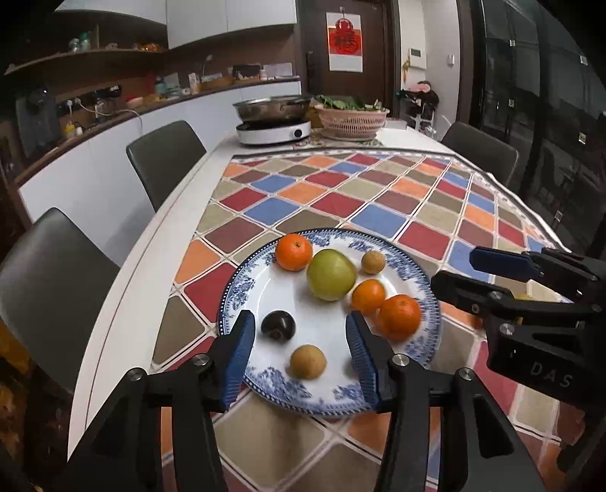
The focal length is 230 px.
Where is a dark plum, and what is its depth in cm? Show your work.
Pixel: (278, 324)
Endpoints: (273, 340), (284, 311)
Apparent size = √((284 − 273)² + (340 − 311)²) = 31 px
Physical size ≈ 2.7 cm
Depth = focal length × physical size / apparent size = 230 × 2.7 / 31 = 20.0 cm
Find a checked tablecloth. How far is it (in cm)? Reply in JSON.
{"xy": [379, 197], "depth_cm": 38.3}
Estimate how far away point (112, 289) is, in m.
0.253
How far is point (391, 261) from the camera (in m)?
0.254
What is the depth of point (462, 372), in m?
0.064
